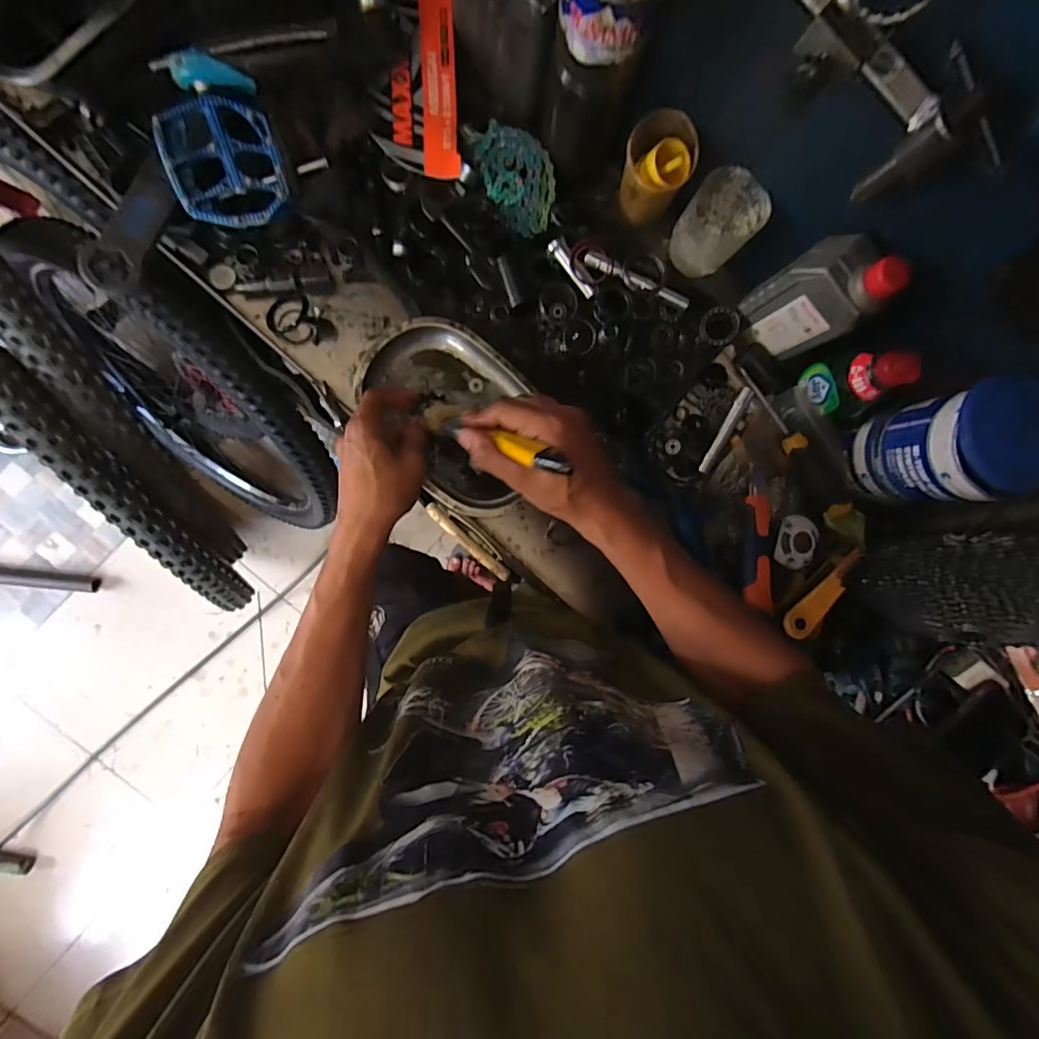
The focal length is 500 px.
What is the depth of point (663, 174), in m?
0.46
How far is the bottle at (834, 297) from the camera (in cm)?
49.1
